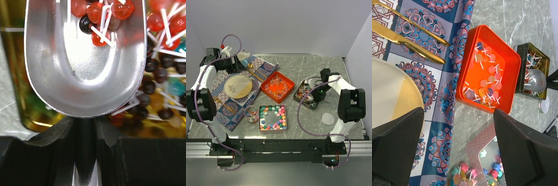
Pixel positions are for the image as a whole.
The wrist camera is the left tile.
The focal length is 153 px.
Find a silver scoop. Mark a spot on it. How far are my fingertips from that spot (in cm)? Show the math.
Where the fingertips would meet: pixel (86, 111), depth ≈ 14.9 cm
Silver scoop: pixel (84, 58), depth ≈ 12.4 cm
Ahead = object depth − fingertip depth = 12.4 − 14.9 = -2.5 cm
Right of the fingertips ≈ 0.0 cm
Down from the fingertips ≈ -4.6 cm
Straight-line distance = √(ahead² + right² + down²) = √((-2.5)² + 0.0² + (-4.6)²) = 5.2 cm
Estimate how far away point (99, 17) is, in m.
0.110
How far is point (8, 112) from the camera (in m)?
0.217
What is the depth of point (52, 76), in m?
0.115
